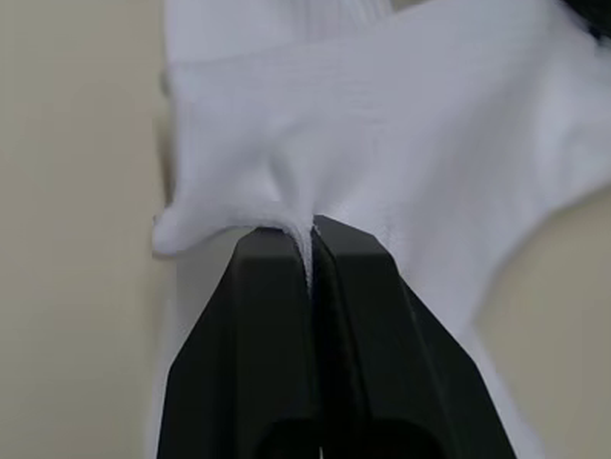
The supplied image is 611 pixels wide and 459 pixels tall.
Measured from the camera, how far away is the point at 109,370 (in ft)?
0.426

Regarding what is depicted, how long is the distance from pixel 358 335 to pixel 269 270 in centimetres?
1.5

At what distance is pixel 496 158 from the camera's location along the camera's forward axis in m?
0.182

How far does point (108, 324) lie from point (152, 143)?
0.157 feet

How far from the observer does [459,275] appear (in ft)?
0.540

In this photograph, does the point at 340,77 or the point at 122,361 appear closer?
the point at 122,361

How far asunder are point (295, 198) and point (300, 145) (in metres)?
0.019

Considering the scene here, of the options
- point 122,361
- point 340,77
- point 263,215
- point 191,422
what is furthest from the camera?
point 340,77

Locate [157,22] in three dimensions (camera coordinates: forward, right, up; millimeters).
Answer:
(170, -44, 61)

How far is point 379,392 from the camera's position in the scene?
2.49 inches

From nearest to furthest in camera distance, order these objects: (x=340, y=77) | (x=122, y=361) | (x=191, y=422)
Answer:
(x=191, y=422), (x=122, y=361), (x=340, y=77)

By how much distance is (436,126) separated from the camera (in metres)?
0.164

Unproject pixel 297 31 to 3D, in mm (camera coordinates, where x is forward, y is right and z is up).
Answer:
(186, -3, 63)

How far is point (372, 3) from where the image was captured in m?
0.206

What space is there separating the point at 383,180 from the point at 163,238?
5.5cm

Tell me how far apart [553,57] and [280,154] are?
0.126m

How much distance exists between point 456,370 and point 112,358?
0.281 feet

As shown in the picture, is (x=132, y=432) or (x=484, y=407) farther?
(x=132, y=432)

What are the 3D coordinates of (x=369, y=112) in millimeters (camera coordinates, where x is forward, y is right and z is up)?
(155, 16, 30)

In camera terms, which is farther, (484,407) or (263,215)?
(263,215)

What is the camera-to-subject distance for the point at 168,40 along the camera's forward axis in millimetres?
169

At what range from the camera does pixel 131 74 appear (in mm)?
159

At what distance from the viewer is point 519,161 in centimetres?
18.8
